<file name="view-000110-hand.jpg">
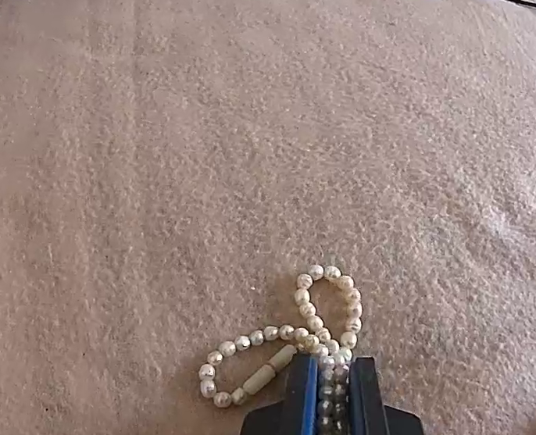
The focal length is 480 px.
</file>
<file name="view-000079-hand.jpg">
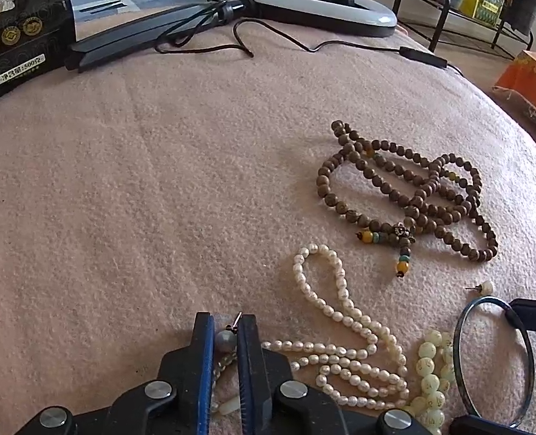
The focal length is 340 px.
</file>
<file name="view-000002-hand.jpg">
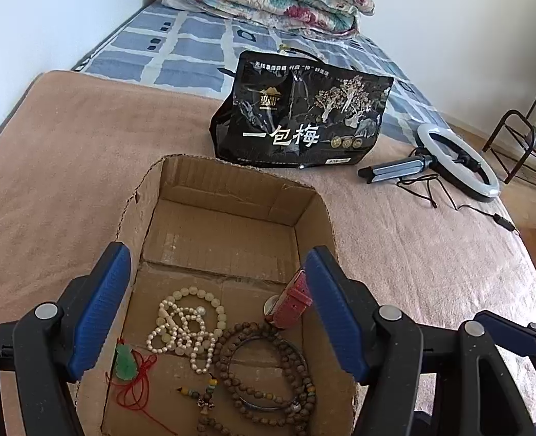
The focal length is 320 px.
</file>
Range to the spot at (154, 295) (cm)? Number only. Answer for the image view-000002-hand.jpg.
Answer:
25.2
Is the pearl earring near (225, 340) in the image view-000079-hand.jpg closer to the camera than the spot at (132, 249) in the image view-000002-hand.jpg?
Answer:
Yes.
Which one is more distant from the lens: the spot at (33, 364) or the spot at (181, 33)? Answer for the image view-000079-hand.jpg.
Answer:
spot at (181, 33)
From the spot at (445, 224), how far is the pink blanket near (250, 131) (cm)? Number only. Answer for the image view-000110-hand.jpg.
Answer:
7.9
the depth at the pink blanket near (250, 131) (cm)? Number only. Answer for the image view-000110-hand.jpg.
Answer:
17.8
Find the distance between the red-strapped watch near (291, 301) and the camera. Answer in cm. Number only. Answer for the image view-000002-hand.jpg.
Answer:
23.7
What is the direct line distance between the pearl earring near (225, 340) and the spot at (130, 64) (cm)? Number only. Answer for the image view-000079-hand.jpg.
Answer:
23.5
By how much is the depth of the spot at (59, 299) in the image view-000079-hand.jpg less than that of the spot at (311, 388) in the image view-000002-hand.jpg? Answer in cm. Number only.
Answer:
11.6
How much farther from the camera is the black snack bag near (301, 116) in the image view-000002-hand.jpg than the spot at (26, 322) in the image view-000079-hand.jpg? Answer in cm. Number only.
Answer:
27.6
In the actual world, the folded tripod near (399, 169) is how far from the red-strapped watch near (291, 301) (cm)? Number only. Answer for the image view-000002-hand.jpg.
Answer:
34.7
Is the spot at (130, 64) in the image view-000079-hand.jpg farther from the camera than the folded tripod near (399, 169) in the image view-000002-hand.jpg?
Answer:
No.
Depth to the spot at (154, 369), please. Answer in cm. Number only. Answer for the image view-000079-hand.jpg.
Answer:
10.7
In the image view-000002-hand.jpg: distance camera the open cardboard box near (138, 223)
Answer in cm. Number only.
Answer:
25.6
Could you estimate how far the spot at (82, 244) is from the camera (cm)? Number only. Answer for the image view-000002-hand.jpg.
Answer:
25.7
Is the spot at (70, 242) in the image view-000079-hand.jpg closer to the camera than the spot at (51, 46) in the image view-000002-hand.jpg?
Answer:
Yes.
